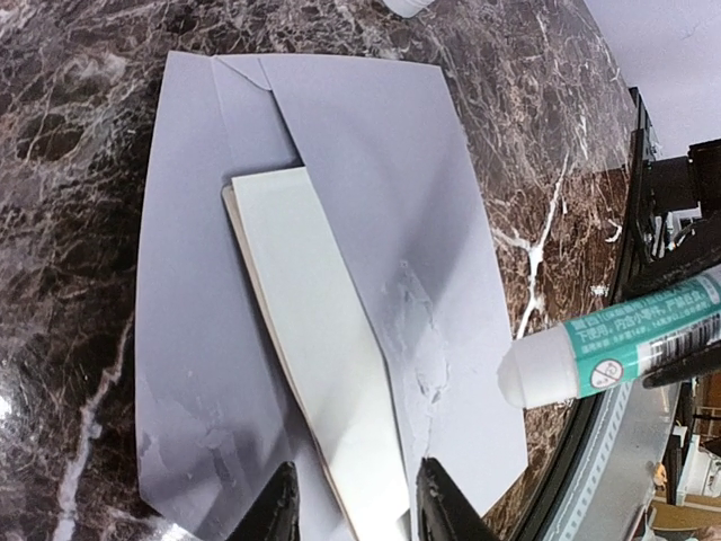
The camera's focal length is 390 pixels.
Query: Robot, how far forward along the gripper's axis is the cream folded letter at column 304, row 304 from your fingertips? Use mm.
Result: 37 millimetres
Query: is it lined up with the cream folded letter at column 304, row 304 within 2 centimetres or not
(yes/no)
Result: No
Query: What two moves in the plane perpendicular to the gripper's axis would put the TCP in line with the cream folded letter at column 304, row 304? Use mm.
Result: Left: 16 millimetres / up: 32 millimetres
